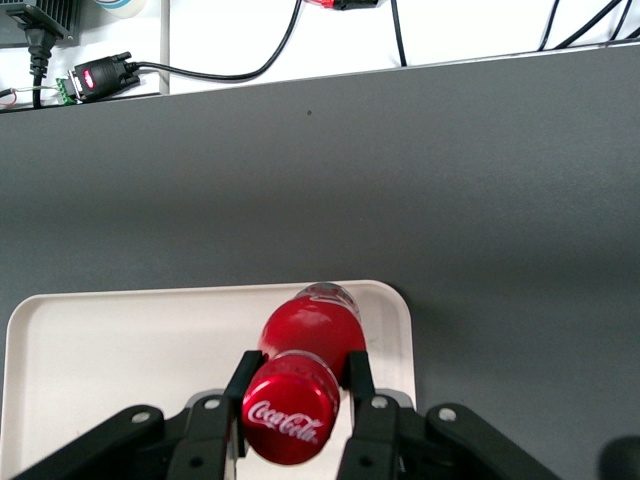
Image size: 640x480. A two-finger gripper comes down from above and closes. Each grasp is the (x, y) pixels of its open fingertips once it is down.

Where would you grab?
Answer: [[100, 113], [102, 51]]

